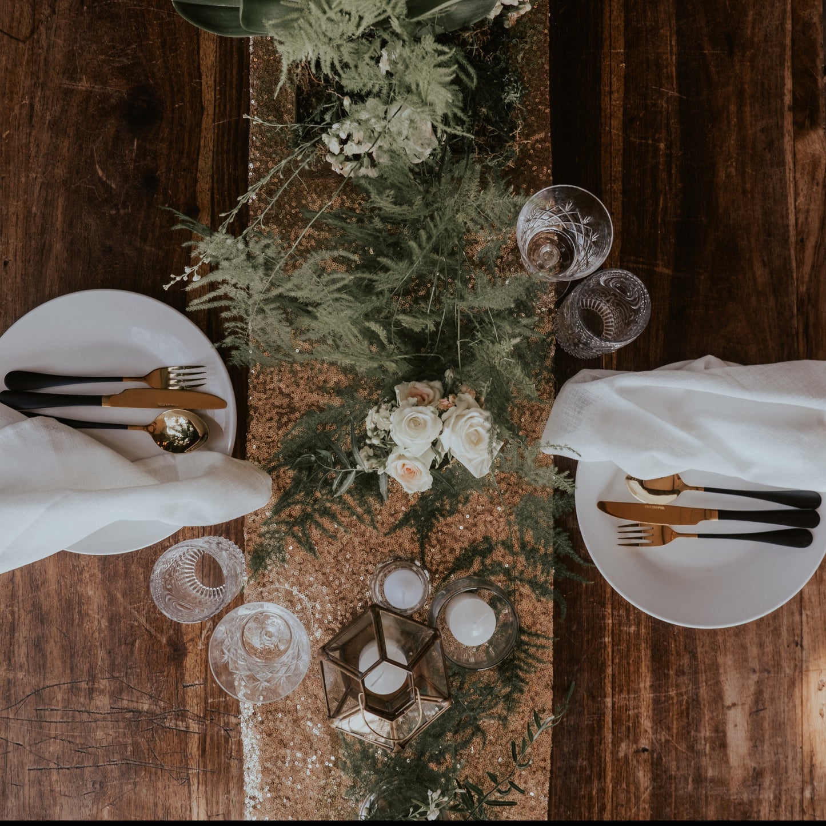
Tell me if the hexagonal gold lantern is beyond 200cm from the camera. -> No
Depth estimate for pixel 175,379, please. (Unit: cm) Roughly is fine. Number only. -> 75
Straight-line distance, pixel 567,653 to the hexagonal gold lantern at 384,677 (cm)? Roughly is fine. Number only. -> 22
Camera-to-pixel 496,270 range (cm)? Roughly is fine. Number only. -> 75
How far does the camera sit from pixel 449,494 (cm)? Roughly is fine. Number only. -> 76
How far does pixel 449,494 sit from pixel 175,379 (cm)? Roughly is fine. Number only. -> 29
